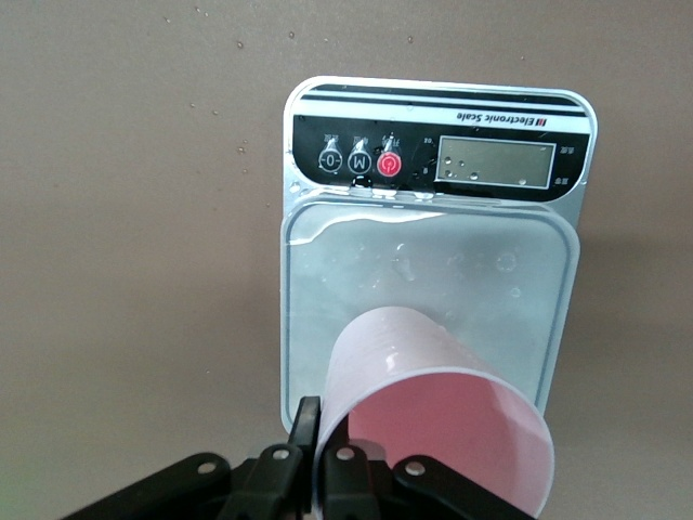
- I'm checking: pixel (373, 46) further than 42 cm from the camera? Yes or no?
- no
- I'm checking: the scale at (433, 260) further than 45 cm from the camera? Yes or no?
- no
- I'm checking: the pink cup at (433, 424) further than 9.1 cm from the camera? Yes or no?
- yes
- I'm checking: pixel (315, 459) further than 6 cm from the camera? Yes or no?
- yes
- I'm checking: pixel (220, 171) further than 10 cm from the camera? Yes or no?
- yes
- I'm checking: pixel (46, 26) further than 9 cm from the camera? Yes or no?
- yes
